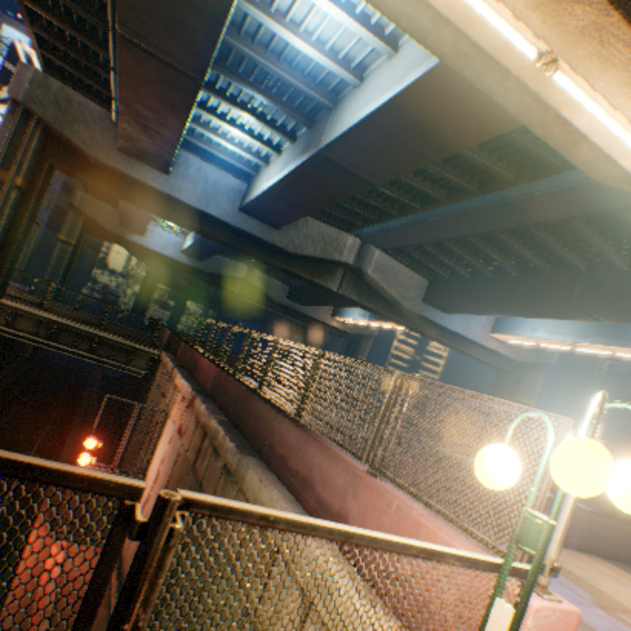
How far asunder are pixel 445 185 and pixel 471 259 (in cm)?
624

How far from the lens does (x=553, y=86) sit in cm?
621

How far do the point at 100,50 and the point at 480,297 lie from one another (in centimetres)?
1766

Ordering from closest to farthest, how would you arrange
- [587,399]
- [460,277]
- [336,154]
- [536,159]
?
[536,159], [336,154], [460,277], [587,399]

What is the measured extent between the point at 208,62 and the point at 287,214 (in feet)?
32.6

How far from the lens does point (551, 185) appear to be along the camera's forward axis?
16.7 metres

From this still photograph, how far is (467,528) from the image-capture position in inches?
151

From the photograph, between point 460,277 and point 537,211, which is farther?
point 460,277

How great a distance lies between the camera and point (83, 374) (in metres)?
54.3

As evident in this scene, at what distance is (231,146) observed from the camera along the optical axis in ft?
67.6

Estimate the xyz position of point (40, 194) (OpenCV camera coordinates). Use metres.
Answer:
(-11.82, -5.10, 23.24)

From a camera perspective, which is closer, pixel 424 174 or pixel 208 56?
pixel 208 56

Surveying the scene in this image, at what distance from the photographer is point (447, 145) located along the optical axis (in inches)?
449

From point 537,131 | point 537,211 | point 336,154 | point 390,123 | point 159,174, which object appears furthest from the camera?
point 159,174

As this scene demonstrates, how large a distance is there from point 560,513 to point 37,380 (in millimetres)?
47965

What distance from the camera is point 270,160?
2117 cm

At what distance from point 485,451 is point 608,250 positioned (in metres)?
16.5

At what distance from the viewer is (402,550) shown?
260cm

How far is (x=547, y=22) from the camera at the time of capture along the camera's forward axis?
17.7ft

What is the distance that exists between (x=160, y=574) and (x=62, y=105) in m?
23.8

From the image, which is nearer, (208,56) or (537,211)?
(208,56)

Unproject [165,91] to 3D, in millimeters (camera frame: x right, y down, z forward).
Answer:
(-4103, -6171, 14926)

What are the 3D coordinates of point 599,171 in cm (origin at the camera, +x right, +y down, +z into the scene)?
(498, -248, 848)
